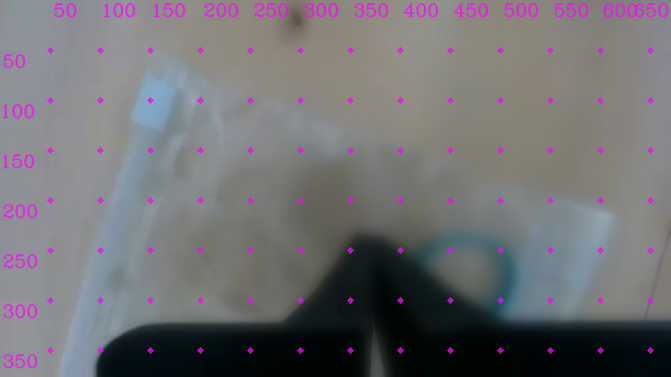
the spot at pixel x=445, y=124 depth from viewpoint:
11 cm
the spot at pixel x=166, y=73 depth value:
11 cm
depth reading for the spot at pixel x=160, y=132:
11 cm
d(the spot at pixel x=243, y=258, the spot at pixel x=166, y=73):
6 cm
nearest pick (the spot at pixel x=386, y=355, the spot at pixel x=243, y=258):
the spot at pixel x=386, y=355
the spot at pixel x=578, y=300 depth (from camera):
11 cm
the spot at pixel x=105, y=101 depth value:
11 cm
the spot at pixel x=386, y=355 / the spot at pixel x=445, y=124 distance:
7 cm
